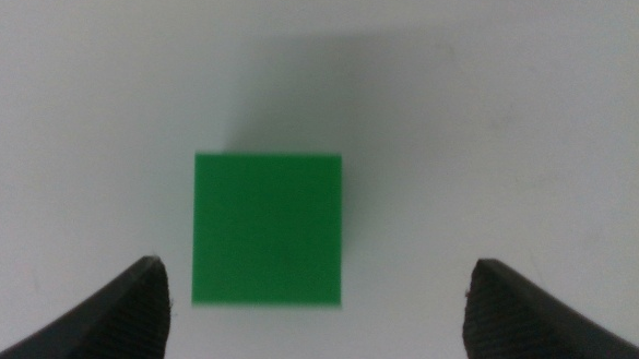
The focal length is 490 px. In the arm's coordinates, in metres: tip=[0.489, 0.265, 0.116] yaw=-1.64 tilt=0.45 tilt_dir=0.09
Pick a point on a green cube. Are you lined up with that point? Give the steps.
Green cube: pixel (267, 228)
Going straight down, the gripper lands at: (320, 266)
Error right in the image ~ -0.018 m
Error up in the image ~ 0.013 m
Image right, in the arm's axes = (cos(yaw), sin(yaw)) = (cos(-1.64), sin(-1.64)) = (-0.069, -0.998)
Image up, in the arm's axes = (-sin(yaw), cos(yaw)) = (0.998, -0.069)
Move = error right * image right + error up * image up = -0.018 * (-0.069, -0.998) + 0.013 * (0.998, -0.069) = (0.014, 0.017) m
Target = tip + move = (0.489, 0.265) + (0.014, 0.017) = (0.503, 0.282) m
Distance to move = sqrt(0.014**2 + 0.017**2) = 0.022 m
Lined up (within 0.02 m)? 0.022 >= 0.02, so no
